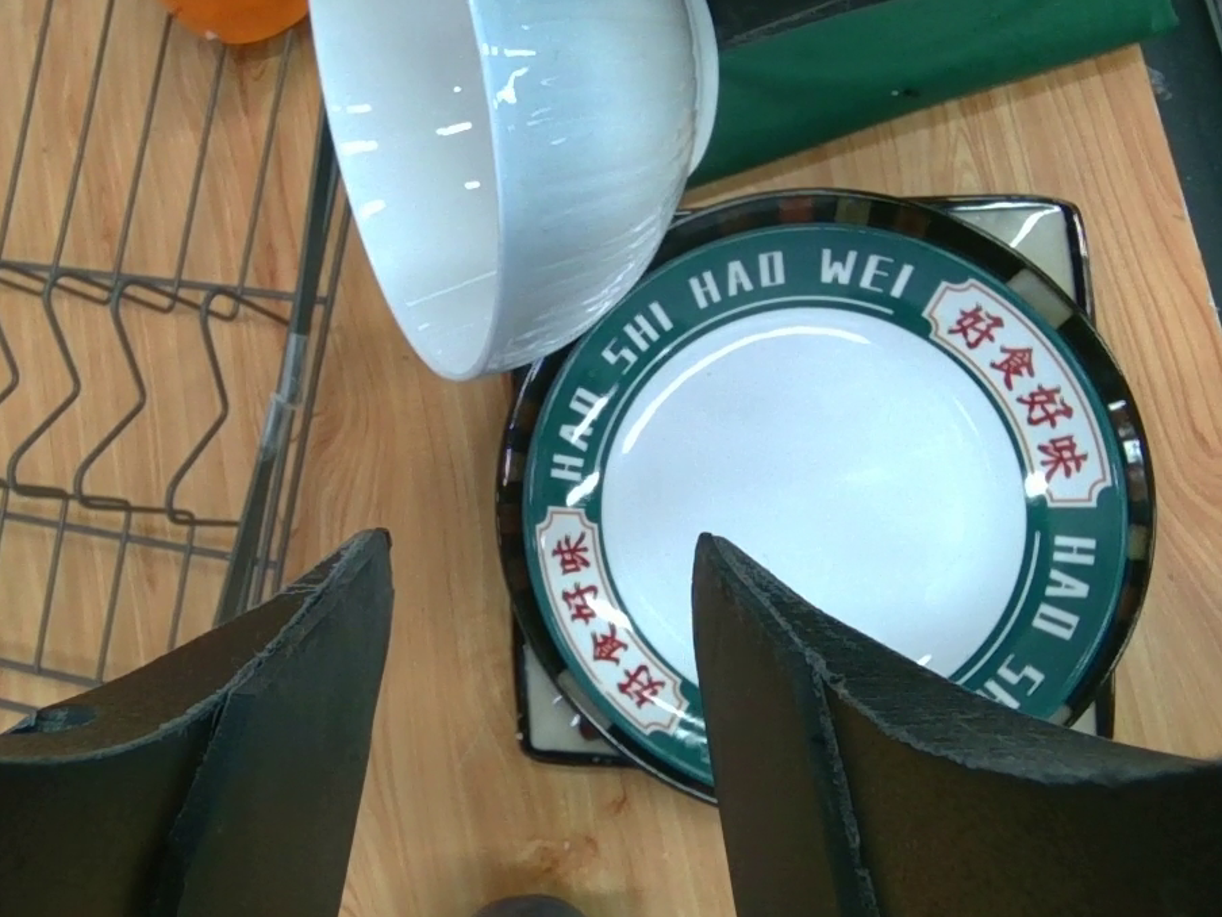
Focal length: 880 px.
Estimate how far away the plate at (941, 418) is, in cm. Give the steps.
Physical span ~ 21.9 cm
Opposite edges: (502, 539), (1136, 415)
Span in pixels = sqrt((1136 - 502)**2 + (539 - 415)**2) = 646 px
Distance from the camera = focal length * physical span / span in pixels = 880 * 21.9 / 646 = 29.8 cm
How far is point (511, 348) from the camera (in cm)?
17.0
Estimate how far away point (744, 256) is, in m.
0.32
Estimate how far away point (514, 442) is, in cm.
32.6
